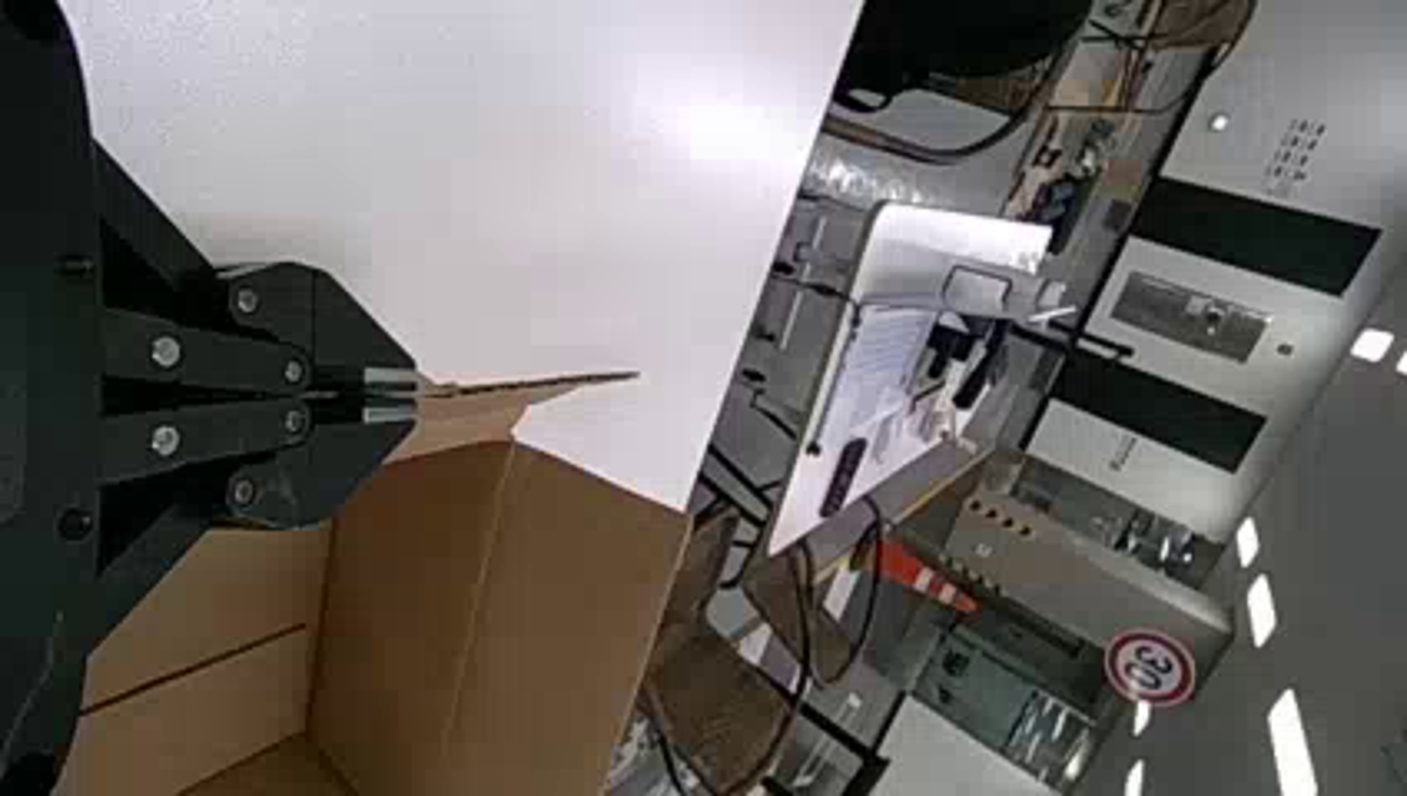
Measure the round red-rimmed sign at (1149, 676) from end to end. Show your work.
Actual size: about 44.1 cm
Edge pixels: (1149, 631), (1149, 704)
Size in pixels = 704 - 631 = 73 px
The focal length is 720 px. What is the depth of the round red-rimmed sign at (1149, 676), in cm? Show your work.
Depth = focal length * actual size / size in pixels = 720 * 44.1 / 73 = 435.0 cm
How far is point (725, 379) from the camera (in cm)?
58.1
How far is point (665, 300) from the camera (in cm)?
47.0
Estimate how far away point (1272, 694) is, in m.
4.92
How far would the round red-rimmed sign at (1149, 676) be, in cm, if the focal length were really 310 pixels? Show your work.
Depth = focal length * actual size / size in pixels = 310 * 44.1 / 73 = 187.3 cm
